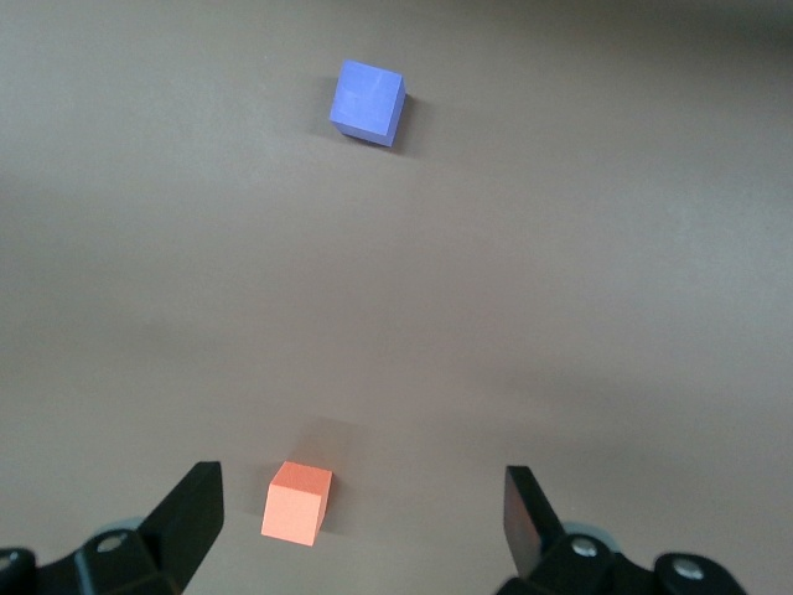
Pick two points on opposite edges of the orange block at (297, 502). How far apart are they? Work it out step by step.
True size: about 6.5 cm
Edges: (268, 496), (324, 509)
Size in the image = sqrt((324 - 268)^2 + (509 - 496)^2) = 57 px
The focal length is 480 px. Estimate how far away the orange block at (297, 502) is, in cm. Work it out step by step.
Depth = focal length * true size / size in the image = 480 * 6.5 / 57 = 54.7 cm
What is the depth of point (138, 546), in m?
0.110
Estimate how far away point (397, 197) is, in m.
0.536
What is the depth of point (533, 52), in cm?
50.7
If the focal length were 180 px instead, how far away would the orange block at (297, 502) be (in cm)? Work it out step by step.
Depth = focal length * true size / size in the image = 180 * 6.5 / 57 = 20.5 cm
